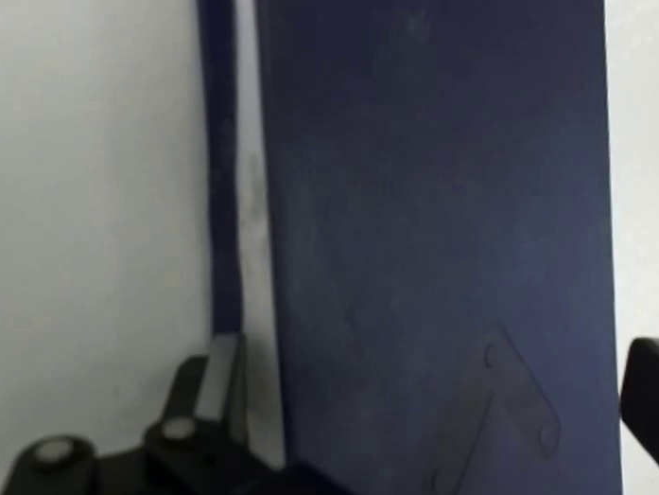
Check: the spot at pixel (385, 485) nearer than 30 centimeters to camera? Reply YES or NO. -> YES
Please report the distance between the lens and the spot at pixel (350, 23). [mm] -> That's 154 millimeters.
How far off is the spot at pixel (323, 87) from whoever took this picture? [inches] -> It's about 5.8 inches away.
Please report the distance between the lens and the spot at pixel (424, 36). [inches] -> About 6.7 inches.
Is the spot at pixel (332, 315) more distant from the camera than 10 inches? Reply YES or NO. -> NO
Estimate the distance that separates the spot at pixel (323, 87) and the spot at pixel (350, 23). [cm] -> Looks like 1.7 centimeters.
